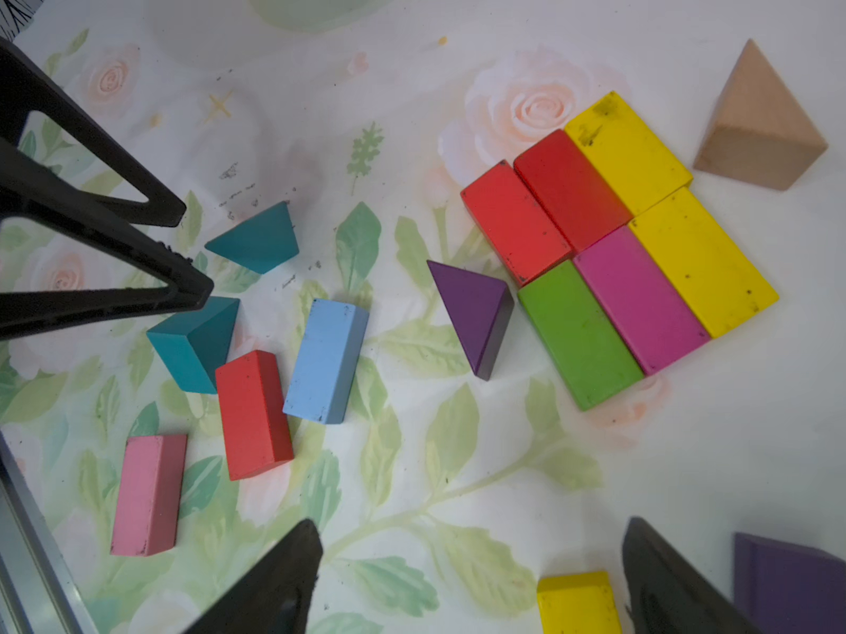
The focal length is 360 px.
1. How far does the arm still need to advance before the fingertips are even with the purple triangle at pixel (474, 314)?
8.2 centimetres
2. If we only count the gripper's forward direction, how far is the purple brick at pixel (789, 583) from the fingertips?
1.4 centimetres
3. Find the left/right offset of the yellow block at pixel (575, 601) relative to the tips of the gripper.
right by 4.1 centimetres
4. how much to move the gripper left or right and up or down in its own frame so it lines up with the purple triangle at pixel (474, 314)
right by 0.1 centimetres and up by 2.3 centimetres
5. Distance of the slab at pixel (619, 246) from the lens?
16.3 centimetres
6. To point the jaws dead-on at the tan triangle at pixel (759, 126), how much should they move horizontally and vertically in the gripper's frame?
right by 11.7 centimetres and up by 9.3 centimetres
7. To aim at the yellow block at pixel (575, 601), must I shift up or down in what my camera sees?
down
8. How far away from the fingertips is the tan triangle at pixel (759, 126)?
18.2 centimetres
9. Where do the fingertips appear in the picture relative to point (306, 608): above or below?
above
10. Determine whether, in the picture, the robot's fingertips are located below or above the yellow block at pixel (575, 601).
above
